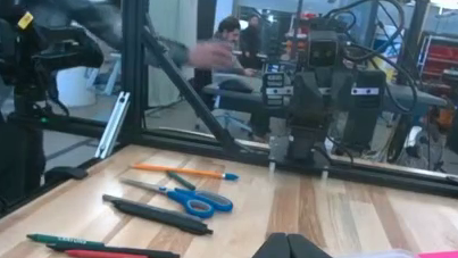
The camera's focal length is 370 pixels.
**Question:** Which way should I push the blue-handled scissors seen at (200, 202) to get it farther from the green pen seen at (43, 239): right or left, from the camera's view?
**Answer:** Right

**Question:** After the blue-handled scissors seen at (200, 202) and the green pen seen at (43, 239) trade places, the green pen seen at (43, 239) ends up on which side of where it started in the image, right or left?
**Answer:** Right

